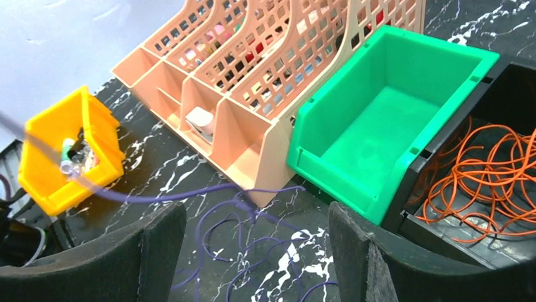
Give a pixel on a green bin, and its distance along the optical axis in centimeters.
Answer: (x=388, y=120), 35.9 cm
